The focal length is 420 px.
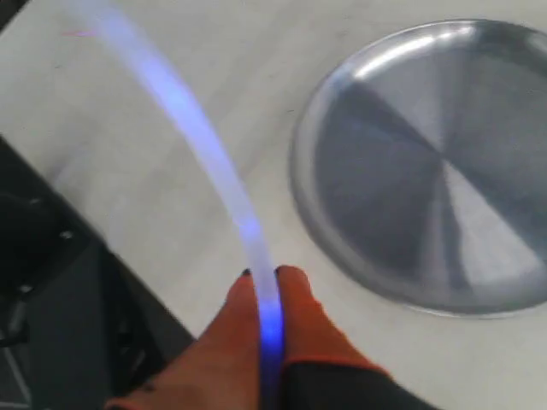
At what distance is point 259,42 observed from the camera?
48.8cm

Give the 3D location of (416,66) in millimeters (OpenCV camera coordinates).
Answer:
(133, -112, 391)

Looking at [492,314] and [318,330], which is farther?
[492,314]

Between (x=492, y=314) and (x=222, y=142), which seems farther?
(x=222, y=142)

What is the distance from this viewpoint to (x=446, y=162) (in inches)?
13.70

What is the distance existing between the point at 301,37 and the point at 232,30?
0.097 m

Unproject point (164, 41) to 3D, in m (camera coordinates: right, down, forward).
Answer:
(-0.141, -0.192, 0.556)

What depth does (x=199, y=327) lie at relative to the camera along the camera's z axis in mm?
375

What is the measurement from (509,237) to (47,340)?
42.7 centimetres

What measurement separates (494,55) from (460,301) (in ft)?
0.704

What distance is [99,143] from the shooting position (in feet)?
1.723

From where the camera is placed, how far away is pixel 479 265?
1.010 feet

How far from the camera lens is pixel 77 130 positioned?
55.2 centimetres

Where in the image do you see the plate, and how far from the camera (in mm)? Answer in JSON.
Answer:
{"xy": [376, 112], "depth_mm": 389}

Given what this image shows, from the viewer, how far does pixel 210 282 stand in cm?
38.9

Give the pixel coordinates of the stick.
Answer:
(201, 141)

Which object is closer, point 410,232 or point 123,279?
point 410,232

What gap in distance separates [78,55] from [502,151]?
570mm

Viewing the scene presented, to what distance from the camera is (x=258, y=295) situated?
0.096 meters
